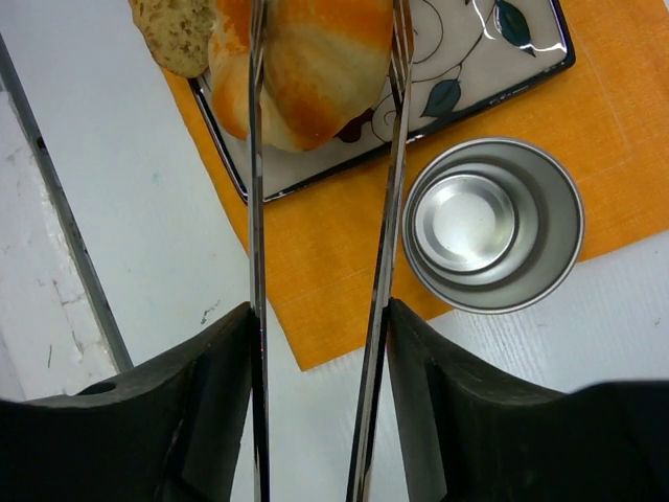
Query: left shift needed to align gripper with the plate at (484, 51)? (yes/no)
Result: no
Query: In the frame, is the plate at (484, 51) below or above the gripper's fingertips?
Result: above
